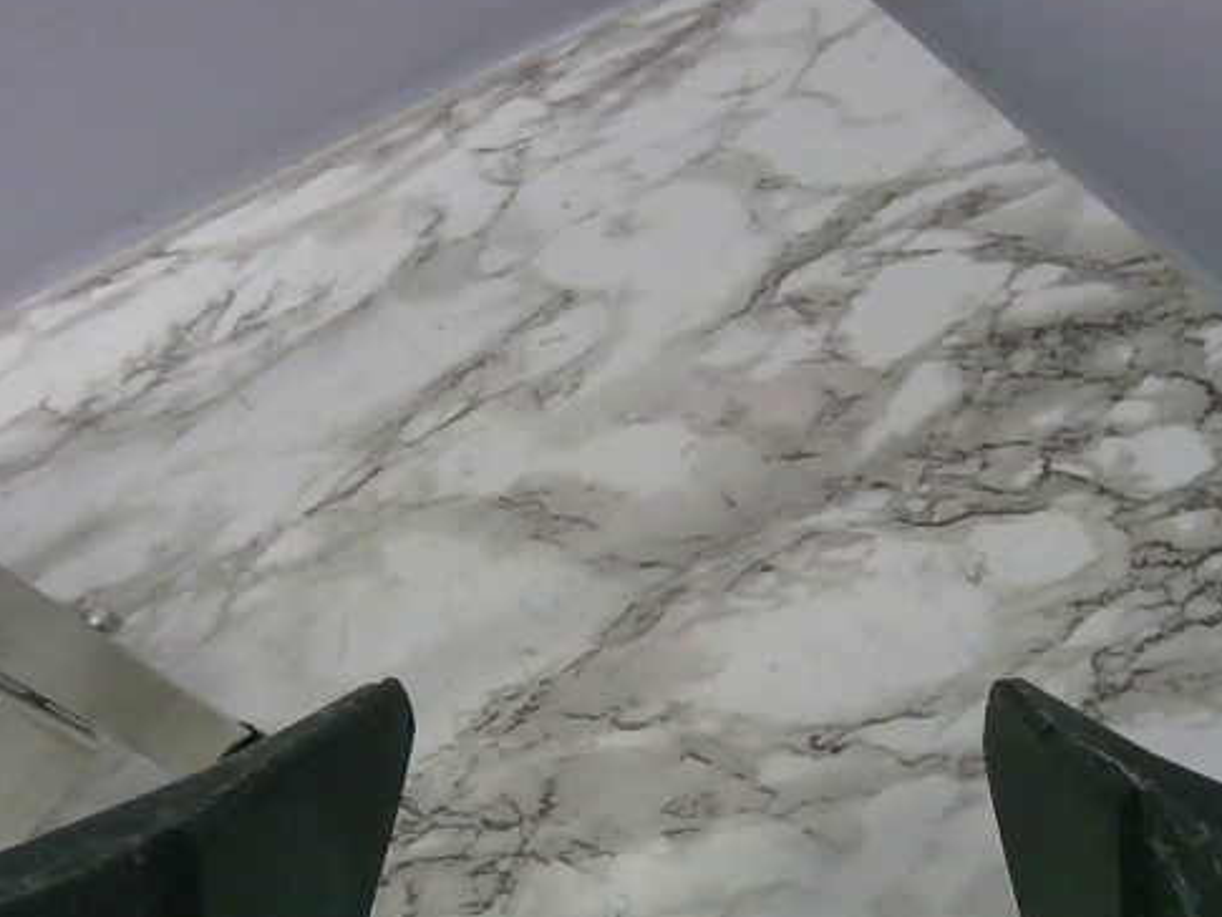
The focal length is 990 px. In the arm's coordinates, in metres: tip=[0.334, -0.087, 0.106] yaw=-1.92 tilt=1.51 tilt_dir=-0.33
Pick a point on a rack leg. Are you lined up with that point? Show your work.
Rack leg: at (41, 651)
Spot straight below the gripper: (819, 907)
Offset right in the image ≈ -0.167 m
Offset up in the image ≈ 0.051 m
Image right, in the arm's axes = (cos(yaw), sin(yaw)) = (cos(-1.92), sin(-1.92)) = (-0.342, -0.940)
Image up, in the arm's axes = (-sin(yaw), cos(yaw)) = (0.940, -0.342)
Move = offset right · image right + offset up · image up = -0.167 · (-0.342, -0.940) + 0.051 · (0.940, -0.342) = (0.105, 0.140) m
Target = tip + move = (0.334, -0.087) + (0.105, 0.140) = (0.439, 0.053) m
Distance to move = √(0.105² + 0.140²) = 0.175 m
Lined up (within 0.02 m)? 0.175 ≥ 0.02, so no
